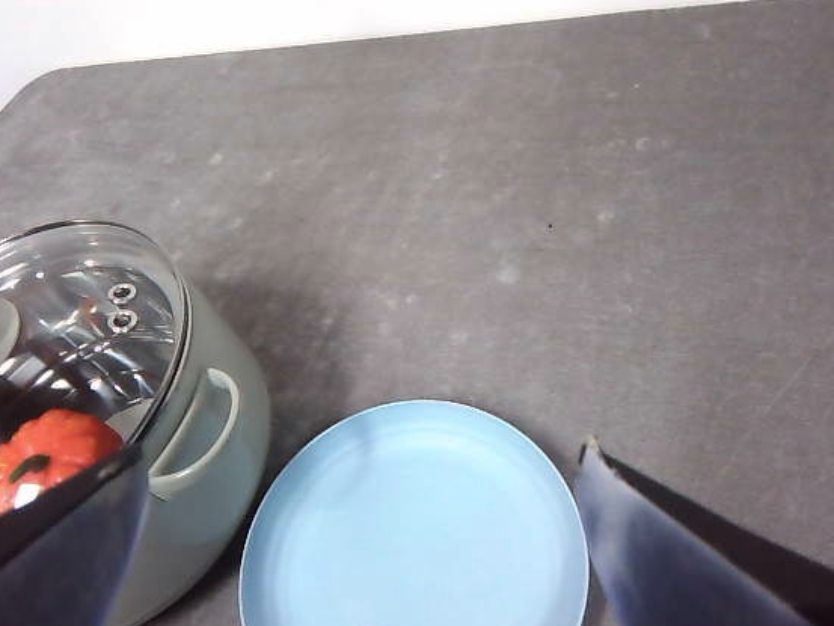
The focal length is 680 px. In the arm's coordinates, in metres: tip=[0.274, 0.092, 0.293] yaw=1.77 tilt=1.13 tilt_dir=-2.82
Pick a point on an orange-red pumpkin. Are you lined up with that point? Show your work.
Orange-red pumpkin: pixel (52, 453)
Spot straight below the gripper: below the image
Gap right in the image ≈ -0.230 m
Gap up in the image ≈ 0.144 m
Image right, in the arm's axes = (cos(yaw), sin(yaw)) = (cos(1.77), sin(1.77)) = (-0.198, 0.980)
Image up, in the arm's axes = (-sin(yaw), cos(yaw)) = (-0.980, -0.198)
Move = gap right × image right + gap up × image up = -0.230 × (-0.198, 0.980) + 0.144 × (-0.980, -0.198) = (-0.096, -0.254) m
Target = tip + move = (0.274, 0.092) + (-0.096, -0.254) = (0.178, -0.162) m
Length of the move = √((-0.096)² + (-0.254)²) = 0.272 m
Lined up (within 0.02 m)? 0.272 ≥ 0.02, so no
